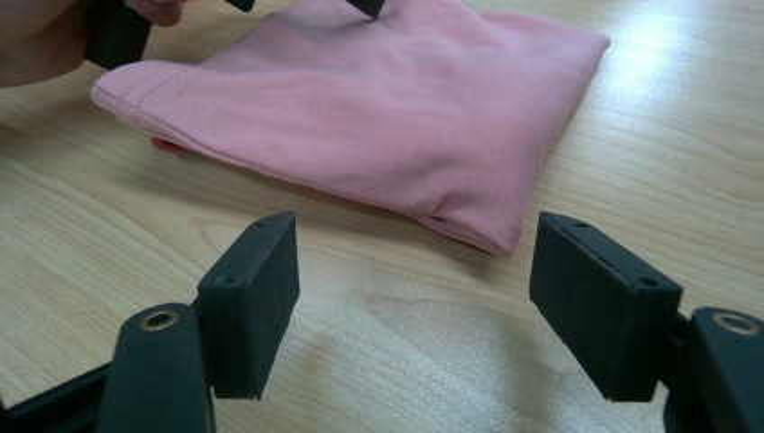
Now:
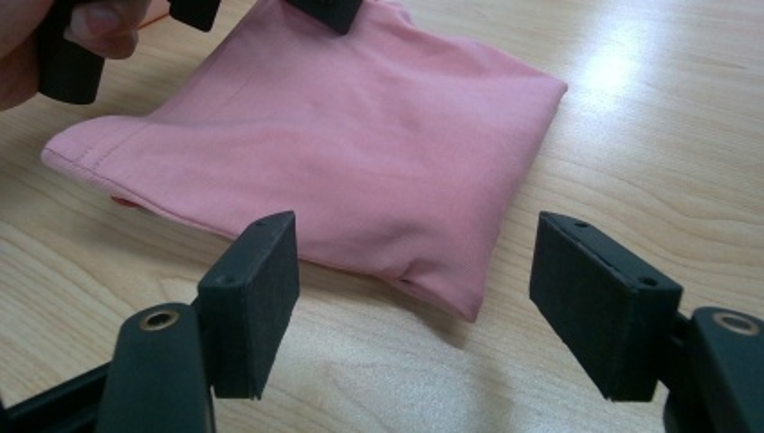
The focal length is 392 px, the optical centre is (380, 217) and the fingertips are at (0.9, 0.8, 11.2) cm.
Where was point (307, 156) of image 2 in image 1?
[340, 97]
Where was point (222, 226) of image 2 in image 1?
[256, 161]
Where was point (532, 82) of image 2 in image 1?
[572, 36]
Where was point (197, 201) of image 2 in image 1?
[233, 137]
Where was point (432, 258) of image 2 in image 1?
[468, 190]
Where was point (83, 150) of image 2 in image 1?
[128, 88]
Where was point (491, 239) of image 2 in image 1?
[532, 174]
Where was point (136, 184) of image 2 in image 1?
[175, 121]
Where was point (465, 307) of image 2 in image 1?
[502, 239]
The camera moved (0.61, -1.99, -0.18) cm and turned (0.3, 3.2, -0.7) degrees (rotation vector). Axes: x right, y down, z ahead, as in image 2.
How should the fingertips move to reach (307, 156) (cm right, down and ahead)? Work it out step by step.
Same point in image 1: (340, 97)
Lens distortion: small
Without the rotation = (340, 97) rotated by (-0.3, -3.2, 0.7) degrees = (319, 98)
Parallax in y = 98 - 156 = -58 px
Pixels from centre = 98 - 217 = -119 px
Depth = (focal length * move down - pixels from centre * move ahead) / parallax = (392 * (-1.99) - (-119) * (-0.18)) / (-58) = (-780.08 - 21.42) / (-58) = -801.5 / (-58) = 13.8 cm
Right of the camera = (x - centre x) * depth / focal length = (307 - 380) * 13.8 / 392 = -2.6 cm
Down from the camera = (y - centre y) * depth / focal length = (156 - 217) * 13.8 / 392 = -2.1 cm
Offset = (right, down, depth) - fingertips = (-2.6, -2.1, 13.8) - (0.9, 0.8, 11.2) = (-3.5, -2.9, 2.6) cm
Between the fingers? no
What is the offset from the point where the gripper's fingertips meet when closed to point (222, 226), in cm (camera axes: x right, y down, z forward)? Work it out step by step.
Same point in image 1: (256, 161)
Lens distortion: small
Without the rotation = (256, 161) rotated by (-0.3, -3.2, 0.7) degrees = (232, 160)
Parallax in y = 160 - 226 = -66 px
Pixels from centre = 160 - 217 = -57 px
Depth = (focal length * move down - pixels from centre * move ahead) / parallax = (392 * (-1.99) - (-57) * (-0.18)) / (-66) = (-780.08 - 10.26) / (-66) = -790.34 / (-66) = 12.0 cm
Right of the camera = (x - centre x) * depth / focal length = (222 - 380) * 12.0 / 392 = -4.8 cm
Down from the camera = (y - centre y) * depth / focal length = (226 - 217) * 12.0 / 392 = 0.3 cm
Offset = (right, down, depth) - fingertips = (-4.8, 0.3, 12.0) - (0.9, 0.8, 11.2) = (-5.7, -0.5, 0.8) cm
Between the fingers? no
